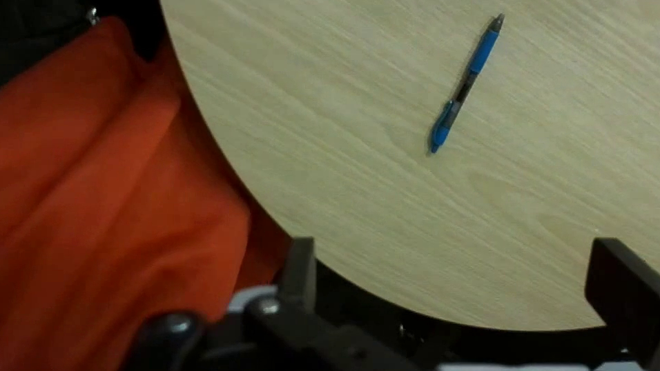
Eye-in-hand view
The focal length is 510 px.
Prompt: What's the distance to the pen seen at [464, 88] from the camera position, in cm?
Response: 47.5cm.

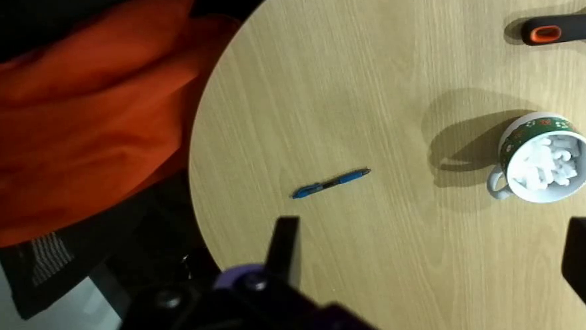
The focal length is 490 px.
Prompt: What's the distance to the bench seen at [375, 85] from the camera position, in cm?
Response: 70.4cm.

